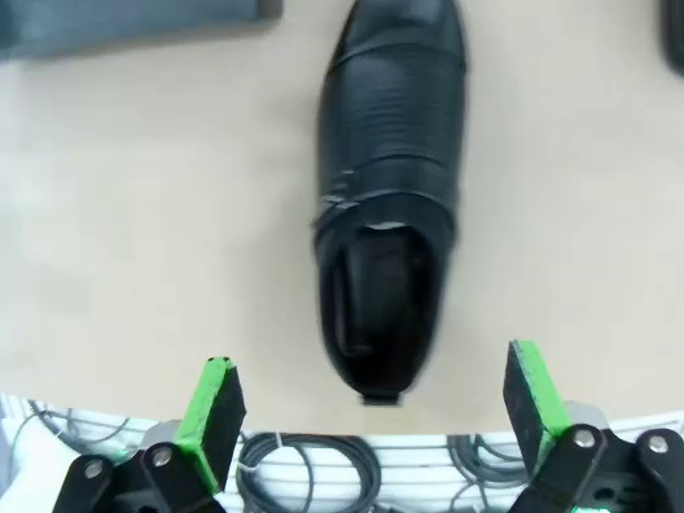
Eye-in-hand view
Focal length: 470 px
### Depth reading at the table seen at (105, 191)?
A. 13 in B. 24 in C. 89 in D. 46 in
A. 13 in

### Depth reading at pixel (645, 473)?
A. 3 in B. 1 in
A. 3 in

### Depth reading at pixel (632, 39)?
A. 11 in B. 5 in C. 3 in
A. 11 in

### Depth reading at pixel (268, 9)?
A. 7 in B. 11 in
B. 11 in

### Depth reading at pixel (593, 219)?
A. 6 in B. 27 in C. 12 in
C. 12 in

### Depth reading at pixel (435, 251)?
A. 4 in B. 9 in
B. 9 in

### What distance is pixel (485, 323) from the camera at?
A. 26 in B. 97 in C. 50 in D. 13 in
D. 13 in

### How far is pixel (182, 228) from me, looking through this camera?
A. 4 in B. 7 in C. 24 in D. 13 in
D. 13 in

